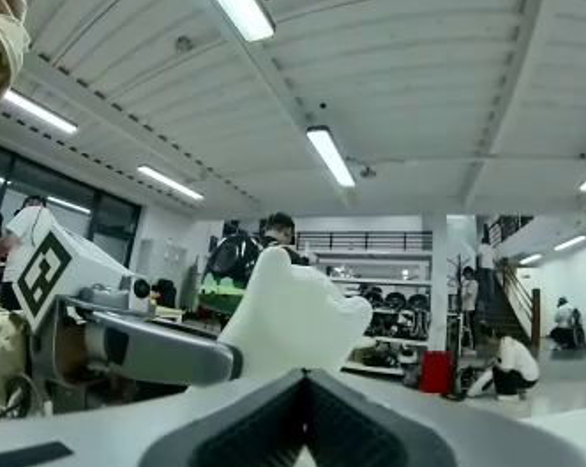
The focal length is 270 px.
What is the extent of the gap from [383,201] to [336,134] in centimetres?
172.4

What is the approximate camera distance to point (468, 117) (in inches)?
81.51

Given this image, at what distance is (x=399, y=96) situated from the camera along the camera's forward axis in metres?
2.030

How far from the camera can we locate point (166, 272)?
4.478 metres

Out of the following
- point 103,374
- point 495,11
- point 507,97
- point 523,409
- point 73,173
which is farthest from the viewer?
point 73,173

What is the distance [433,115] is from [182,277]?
464.0cm

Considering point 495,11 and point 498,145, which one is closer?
point 495,11

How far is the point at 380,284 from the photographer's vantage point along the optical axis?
3.763 meters

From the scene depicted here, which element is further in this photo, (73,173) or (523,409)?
(73,173)

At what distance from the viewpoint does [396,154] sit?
2868mm

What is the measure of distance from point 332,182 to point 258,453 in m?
3.567

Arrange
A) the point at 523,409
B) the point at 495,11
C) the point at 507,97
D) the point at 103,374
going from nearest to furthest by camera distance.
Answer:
the point at 103,374 → the point at 495,11 → the point at 507,97 → the point at 523,409

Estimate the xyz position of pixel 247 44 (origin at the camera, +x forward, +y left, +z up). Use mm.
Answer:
(1612, 323, 1299)

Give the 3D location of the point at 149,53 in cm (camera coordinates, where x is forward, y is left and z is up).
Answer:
(181.5, 119.4, 146.8)

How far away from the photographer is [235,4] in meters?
1.099

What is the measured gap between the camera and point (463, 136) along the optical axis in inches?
92.63

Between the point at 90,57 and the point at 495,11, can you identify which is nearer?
the point at 495,11

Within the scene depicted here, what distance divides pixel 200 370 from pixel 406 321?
12.568ft

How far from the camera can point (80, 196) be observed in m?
3.884

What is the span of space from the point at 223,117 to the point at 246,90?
1.674 feet

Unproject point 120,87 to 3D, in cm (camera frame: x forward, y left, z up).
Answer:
(219.7, 170.1, 142.8)

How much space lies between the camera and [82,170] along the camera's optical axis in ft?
11.860

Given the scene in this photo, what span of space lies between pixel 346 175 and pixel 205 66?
5.786ft
